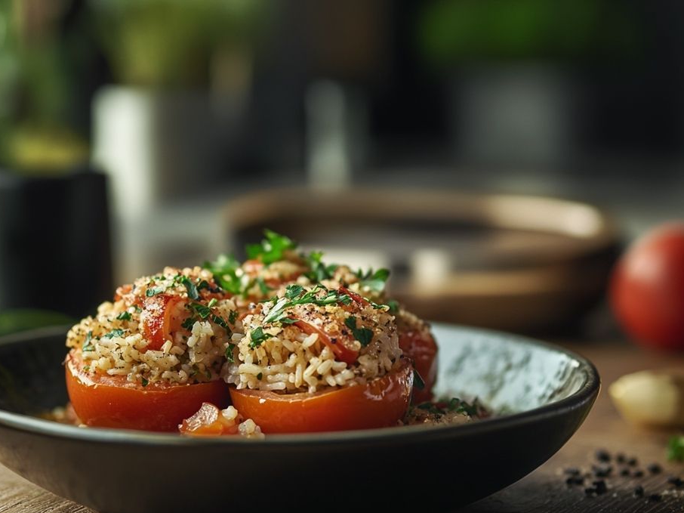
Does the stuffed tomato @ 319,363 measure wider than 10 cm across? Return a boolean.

false

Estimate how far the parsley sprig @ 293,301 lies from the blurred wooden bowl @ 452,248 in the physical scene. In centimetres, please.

38.2 cm

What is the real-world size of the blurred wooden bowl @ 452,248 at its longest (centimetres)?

24.2 cm

